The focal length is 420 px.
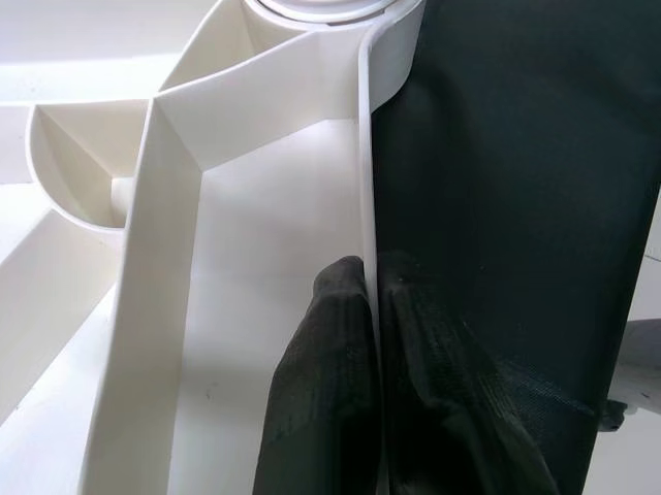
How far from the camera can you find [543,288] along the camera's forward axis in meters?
0.13

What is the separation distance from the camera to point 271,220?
160mm

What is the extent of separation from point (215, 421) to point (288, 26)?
0.13 metres

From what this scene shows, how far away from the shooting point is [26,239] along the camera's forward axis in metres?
0.14

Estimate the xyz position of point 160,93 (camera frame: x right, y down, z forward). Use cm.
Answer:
(-6.0, -5.4, 14.4)

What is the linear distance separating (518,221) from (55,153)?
170mm

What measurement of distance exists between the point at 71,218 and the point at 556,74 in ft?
0.63

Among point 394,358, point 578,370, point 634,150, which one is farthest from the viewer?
point 634,150

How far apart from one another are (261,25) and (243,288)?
91 millimetres

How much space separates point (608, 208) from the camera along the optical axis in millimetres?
140

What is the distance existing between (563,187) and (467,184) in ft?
0.11

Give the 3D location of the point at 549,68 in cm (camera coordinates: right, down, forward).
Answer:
(8.7, -7.2, 16.6)

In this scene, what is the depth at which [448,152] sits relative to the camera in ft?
0.52

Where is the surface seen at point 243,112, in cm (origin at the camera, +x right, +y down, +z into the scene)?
(-3.4, -5.1, 15.7)

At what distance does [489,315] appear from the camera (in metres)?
0.13

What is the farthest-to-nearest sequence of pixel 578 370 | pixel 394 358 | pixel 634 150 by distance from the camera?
pixel 634 150, pixel 578 370, pixel 394 358

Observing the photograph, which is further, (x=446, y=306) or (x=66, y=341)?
(x=66, y=341)

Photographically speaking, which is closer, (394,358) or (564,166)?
(394,358)

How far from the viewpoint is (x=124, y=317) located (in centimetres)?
11.3

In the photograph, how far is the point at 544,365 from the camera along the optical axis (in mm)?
124

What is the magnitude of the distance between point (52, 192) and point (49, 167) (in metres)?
0.01

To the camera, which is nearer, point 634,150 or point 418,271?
point 418,271

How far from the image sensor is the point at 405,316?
0.221 ft
